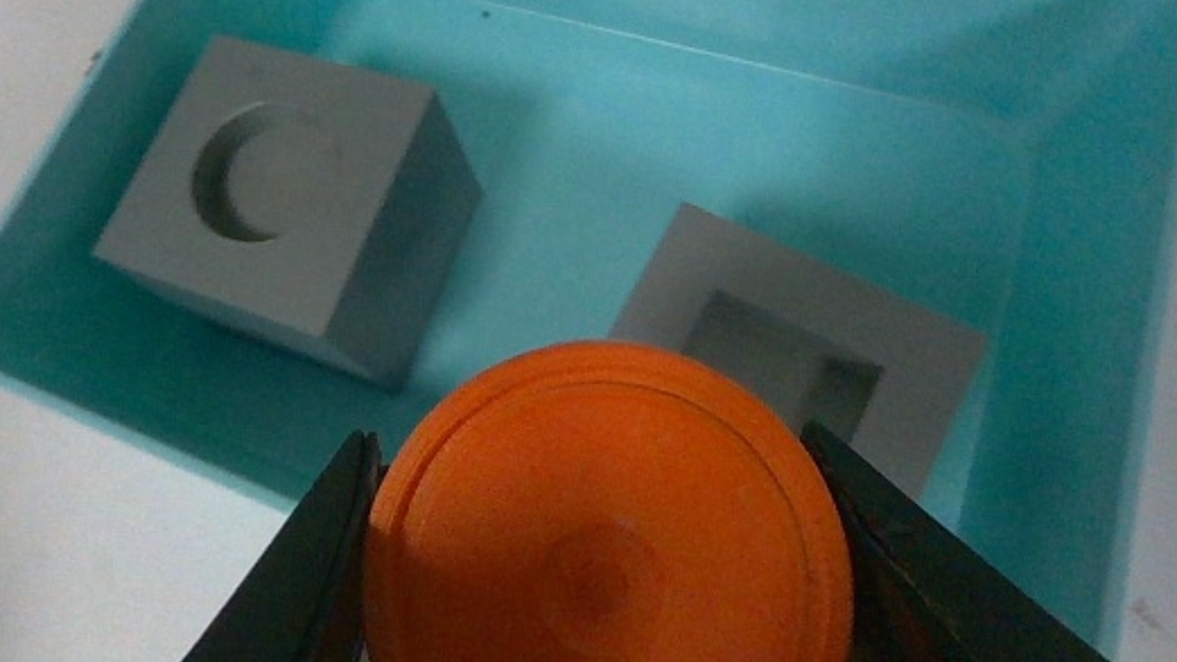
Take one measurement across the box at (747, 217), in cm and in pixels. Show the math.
Actual span ≈ 31.2 cm
Edges: (81, 96), (1151, 291)
Span in pixels = √((1151 − 81)² + (291 − 96)²) = 1088 px
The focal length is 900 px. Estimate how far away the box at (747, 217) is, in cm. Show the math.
Depth = focal length × actual span / span in pixels = 900 × 31.2 / 1088 = 25.8 cm
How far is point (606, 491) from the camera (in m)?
0.085
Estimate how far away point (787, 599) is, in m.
0.080
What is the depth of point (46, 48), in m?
0.444
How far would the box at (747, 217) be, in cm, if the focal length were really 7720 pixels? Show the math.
Depth = focal length × actual span / span in pixels = 7720 × 31.2 / 1088 = 221.4 cm
